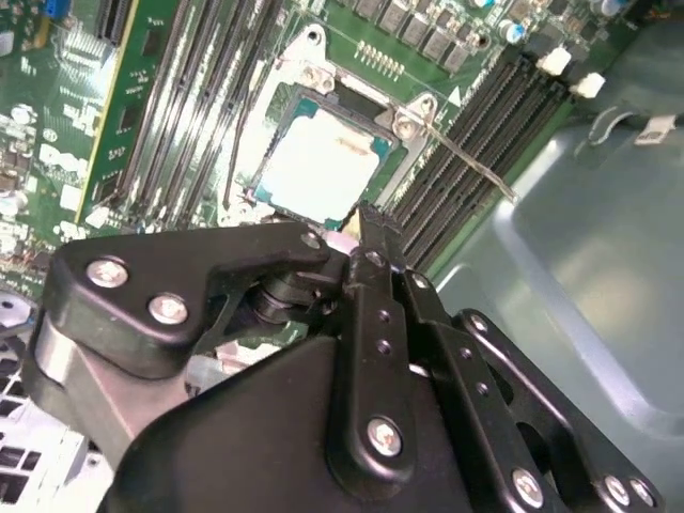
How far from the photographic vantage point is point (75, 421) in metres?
0.072

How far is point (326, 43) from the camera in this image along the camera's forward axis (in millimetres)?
168

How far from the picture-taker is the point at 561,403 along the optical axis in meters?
0.099

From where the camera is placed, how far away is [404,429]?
6.5 centimetres

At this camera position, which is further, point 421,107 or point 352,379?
point 421,107

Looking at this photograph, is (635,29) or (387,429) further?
(635,29)

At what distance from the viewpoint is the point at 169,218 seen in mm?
202

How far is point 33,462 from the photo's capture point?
0.751 ft

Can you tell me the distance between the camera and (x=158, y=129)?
180 millimetres

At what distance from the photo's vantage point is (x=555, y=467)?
0.090 metres

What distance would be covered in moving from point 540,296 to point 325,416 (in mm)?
138

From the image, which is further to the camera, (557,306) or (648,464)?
(557,306)

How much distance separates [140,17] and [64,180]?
9.6cm

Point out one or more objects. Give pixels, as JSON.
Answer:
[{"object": "thin wire lever", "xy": [470, 160]}]

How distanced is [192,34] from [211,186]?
6.5 centimetres

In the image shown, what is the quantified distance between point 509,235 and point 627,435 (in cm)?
10.3

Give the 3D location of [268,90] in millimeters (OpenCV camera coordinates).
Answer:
(-30, -68, 176)

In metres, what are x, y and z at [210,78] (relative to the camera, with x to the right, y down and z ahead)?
(-0.053, -0.071, 0.171)
